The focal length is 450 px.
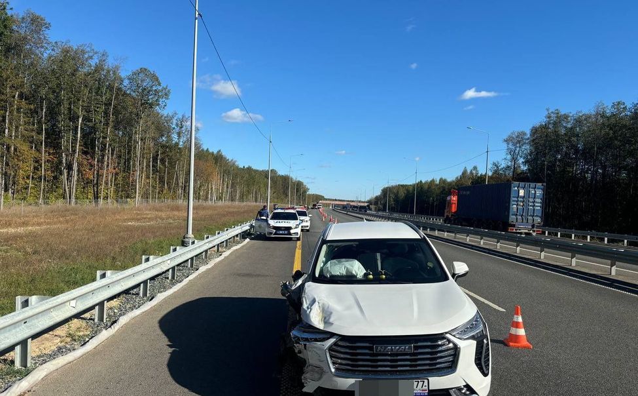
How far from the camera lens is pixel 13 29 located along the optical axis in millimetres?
37062

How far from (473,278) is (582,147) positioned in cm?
5219

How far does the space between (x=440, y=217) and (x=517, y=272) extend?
5803 centimetres

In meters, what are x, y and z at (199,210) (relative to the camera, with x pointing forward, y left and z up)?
(61.75, 16.55, -1.76)

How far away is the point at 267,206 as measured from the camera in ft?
108

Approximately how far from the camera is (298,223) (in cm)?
2278

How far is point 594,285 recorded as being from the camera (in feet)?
35.8

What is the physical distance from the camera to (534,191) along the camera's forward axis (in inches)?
1303

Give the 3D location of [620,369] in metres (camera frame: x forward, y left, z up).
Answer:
(4.90, -3.30, -1.88)

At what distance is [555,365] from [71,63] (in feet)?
174

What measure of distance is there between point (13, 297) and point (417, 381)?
726 cm

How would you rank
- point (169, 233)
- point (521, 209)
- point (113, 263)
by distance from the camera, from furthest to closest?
1. point (521, 209)
2. point (169, 233)
3. point (113, 263)

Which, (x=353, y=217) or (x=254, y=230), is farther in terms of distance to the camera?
(x=353, y=217)

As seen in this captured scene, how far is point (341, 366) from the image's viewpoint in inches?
136

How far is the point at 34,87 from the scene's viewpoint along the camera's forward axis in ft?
151

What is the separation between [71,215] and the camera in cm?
3575

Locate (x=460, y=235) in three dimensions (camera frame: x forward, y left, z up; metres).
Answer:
(32.19, -10.23, -2.71)

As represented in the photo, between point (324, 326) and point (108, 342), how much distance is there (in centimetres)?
347

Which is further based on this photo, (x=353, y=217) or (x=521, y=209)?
(x=353, y=217)

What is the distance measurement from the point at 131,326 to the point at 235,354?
2.04 m

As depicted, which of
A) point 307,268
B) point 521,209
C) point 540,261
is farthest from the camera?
point 521,209

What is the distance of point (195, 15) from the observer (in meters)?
15.8

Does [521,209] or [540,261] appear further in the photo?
[521,209]
